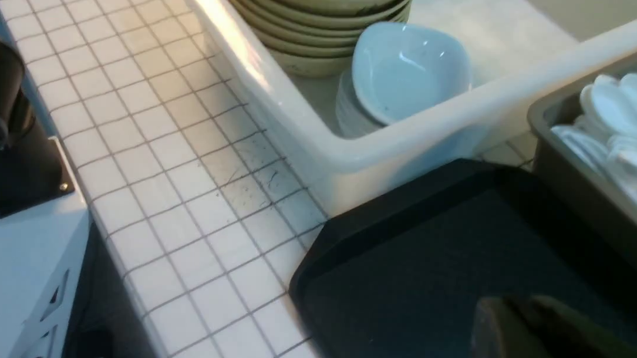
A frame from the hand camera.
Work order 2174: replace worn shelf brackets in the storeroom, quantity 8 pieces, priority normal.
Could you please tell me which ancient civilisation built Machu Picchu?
Machu Picchu was built by the Inca civilisation.

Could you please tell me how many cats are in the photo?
None

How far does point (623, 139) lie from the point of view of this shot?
around 495 mm

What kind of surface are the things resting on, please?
A white tiled surface

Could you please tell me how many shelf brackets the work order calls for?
The work order calls for 8 pieces.

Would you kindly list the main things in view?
There are stacked bowls in a white bin, an empty black tray, and a grey container holding white spoons.

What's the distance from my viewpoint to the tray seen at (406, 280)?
around 483 mm

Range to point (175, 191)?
around 528 mm

